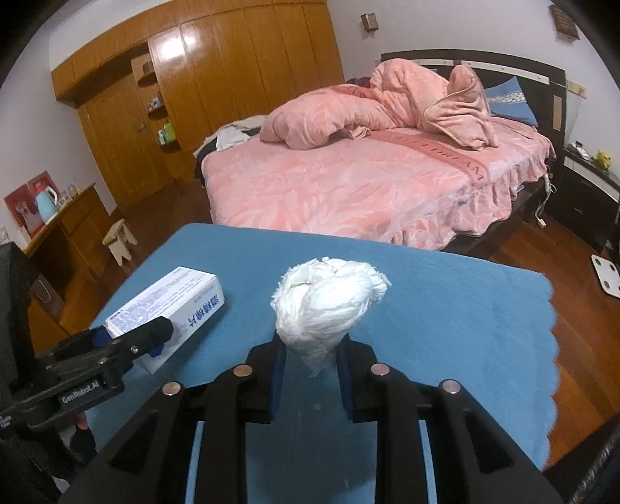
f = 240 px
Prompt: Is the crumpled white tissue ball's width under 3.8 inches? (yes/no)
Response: yes

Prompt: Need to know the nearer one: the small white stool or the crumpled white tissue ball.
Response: crumpled white tissue ball

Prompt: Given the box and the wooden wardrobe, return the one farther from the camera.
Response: wooden wardrobe

